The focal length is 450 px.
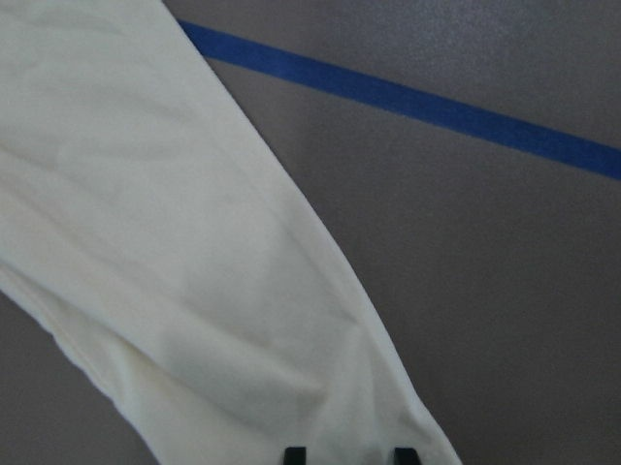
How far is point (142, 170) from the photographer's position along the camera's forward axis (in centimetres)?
16.4

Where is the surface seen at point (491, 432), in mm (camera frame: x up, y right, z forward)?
(-70, 63, 156)

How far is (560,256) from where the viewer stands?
0.155 m

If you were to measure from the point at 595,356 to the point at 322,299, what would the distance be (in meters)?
0.096

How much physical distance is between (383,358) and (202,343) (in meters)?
0.065

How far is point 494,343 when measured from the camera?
15.7cm

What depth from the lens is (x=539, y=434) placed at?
155 mm

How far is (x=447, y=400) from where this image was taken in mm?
157

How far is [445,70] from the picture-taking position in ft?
0.519

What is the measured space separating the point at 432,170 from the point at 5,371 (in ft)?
0.570

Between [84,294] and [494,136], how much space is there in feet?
0.517

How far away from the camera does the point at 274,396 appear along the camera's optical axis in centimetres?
16.0

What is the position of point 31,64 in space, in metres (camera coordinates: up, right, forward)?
(0.063, -0.105, 0.168)

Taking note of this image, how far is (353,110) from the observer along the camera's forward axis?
160 mm

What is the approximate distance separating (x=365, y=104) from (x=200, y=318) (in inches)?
3.83

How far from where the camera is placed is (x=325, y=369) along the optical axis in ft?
0.522

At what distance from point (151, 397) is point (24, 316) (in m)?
0.057

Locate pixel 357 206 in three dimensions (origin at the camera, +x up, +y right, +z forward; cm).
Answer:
(0.9, 1.6, 16.0)
